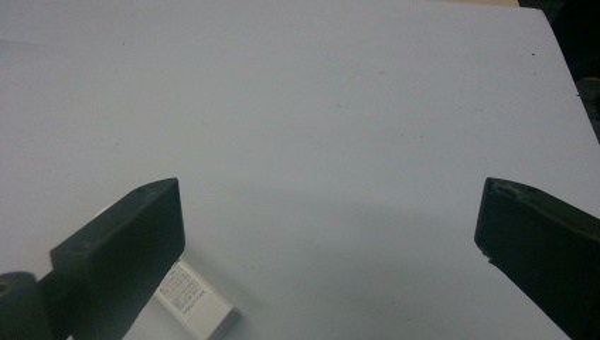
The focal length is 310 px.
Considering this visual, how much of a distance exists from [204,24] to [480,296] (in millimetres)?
326

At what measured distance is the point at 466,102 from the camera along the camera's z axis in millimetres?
219

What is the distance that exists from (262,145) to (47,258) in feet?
0.463

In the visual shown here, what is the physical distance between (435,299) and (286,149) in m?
0.122

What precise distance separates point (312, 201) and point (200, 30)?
0.229 metres

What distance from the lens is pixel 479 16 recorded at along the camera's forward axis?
281 millimetres

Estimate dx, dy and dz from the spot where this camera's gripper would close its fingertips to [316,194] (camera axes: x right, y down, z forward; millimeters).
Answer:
(1, 9, 72)

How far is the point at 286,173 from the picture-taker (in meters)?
0.196

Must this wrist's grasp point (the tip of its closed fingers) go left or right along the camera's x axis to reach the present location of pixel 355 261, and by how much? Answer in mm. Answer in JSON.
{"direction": "right", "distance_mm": 20}

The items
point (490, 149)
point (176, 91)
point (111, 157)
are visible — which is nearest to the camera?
point (490, 149)

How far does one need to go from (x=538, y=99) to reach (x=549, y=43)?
0.075m

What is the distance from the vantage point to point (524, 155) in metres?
0.190

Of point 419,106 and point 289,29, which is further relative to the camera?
point 289,29

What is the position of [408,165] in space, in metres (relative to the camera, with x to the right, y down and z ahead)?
(0.068, -0.003, 0.192)

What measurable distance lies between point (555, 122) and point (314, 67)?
175mm

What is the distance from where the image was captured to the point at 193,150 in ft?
0.701

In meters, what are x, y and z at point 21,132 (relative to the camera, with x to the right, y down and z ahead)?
(-0.219, -0.029, 0.241)

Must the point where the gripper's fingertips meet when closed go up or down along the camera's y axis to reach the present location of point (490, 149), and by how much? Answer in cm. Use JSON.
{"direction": "up", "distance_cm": 1.9}

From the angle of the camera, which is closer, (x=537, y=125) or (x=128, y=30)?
(x=537, y=125)

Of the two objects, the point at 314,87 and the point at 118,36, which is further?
the point at 118,36

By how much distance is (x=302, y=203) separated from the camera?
0.597 feet

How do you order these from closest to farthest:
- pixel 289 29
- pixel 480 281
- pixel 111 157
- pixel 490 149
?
pixel 480 281 < pixel 490 149 < pixel 111 157 < pixel 289 29

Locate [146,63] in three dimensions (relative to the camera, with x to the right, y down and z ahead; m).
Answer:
(-0.141, -0.098, 0.283)

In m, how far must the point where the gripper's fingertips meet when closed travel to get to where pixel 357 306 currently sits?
0.071

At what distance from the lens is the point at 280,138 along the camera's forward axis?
214 millimetres

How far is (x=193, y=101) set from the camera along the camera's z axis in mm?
245

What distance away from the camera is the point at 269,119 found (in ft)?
0.739
